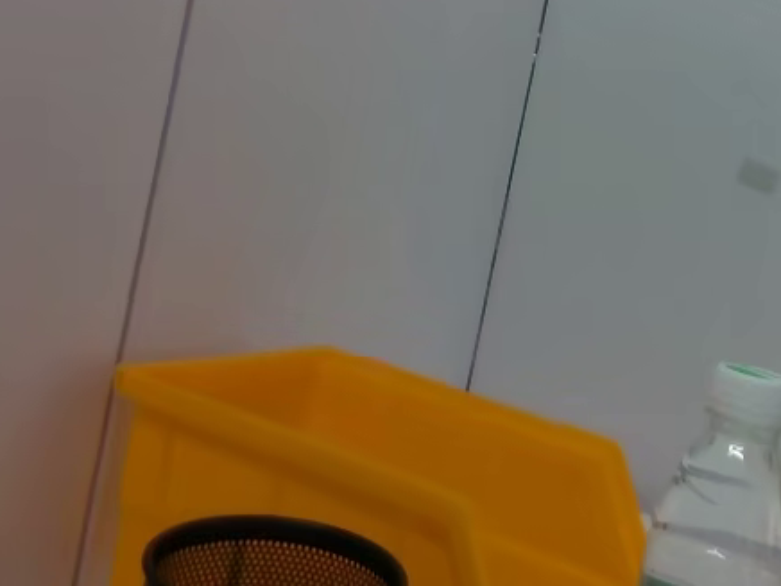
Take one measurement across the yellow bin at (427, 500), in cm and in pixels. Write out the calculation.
Real size ≈ 22.0 cm
Opposite edges: (124, 466), (626, 466)
Size in pixels = 626 - 124 = 502 px
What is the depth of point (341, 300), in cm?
68.0
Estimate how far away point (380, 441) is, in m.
0.557
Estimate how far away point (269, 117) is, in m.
0.578
